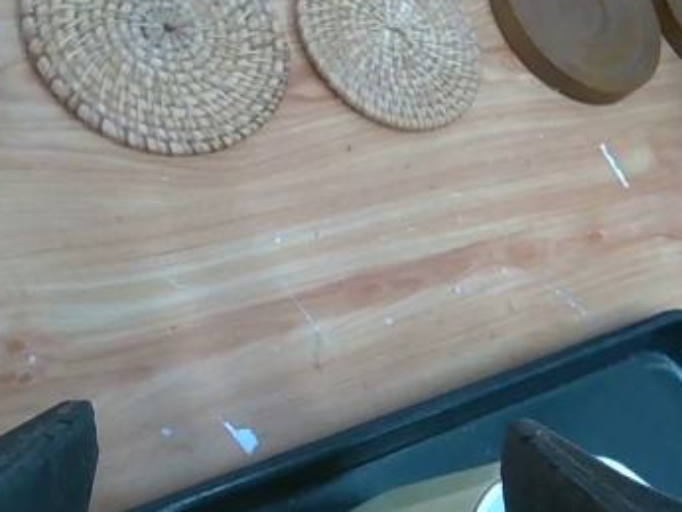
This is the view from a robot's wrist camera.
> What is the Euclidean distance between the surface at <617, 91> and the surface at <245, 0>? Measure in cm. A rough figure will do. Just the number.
20
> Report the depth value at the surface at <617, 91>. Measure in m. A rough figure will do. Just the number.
0.42
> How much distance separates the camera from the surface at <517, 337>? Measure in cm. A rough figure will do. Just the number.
34
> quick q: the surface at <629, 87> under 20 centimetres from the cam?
No.
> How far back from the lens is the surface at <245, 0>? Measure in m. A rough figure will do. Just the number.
0.33
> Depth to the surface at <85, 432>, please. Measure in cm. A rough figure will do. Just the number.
14
